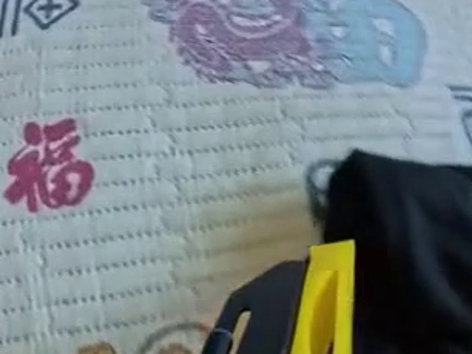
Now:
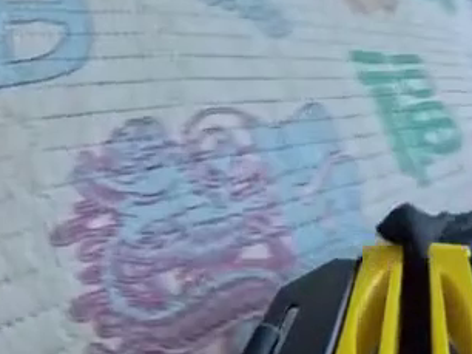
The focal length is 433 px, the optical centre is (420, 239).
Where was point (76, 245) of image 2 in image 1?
out of view
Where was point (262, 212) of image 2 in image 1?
out of view
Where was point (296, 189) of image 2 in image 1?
out of view
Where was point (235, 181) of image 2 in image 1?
out of view
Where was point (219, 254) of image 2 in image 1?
out of view
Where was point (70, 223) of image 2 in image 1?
out of view
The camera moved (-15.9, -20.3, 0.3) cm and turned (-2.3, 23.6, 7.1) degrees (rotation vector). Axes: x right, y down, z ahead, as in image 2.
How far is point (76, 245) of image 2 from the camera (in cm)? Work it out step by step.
In image 1: out of view, so can't triangulate
Depth by eye ≈ 13.9 cm
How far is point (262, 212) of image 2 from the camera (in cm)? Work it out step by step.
In image 1: out of view, so can't triangulate
Depth by eye ≈ 21.7 cm
